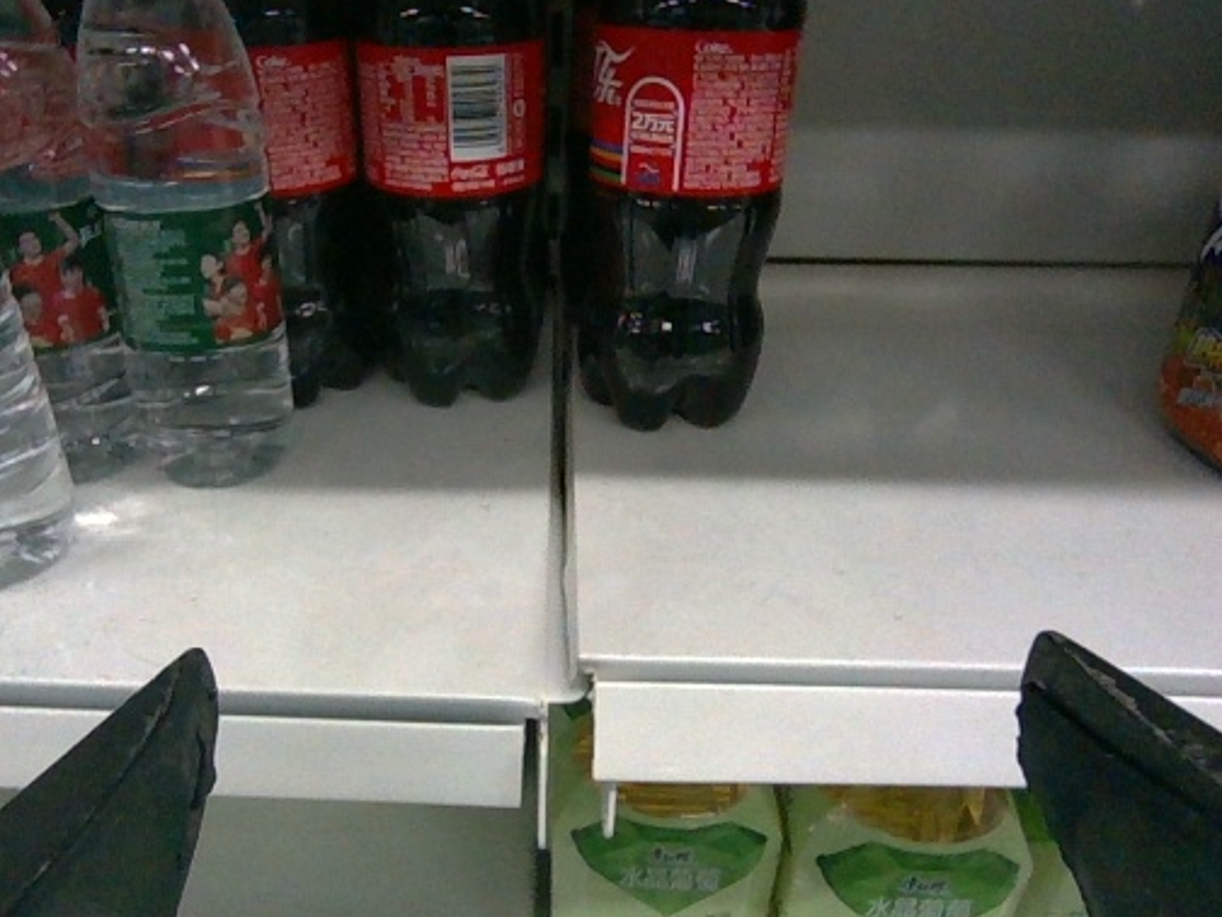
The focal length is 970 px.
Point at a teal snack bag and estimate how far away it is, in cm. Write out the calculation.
Position in the image: (900, 881)
Endpoints: (777, 902), (1017, 902)
Apparent span = 1017 - 777 = 240 px
True span ≈ 10.3 cm
Depth = focal length * true span / apparent span = 970 * 10.3 / 240 = 41.6 cm
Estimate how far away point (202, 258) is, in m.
0.343
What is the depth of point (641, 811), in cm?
39.0
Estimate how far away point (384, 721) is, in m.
0.300
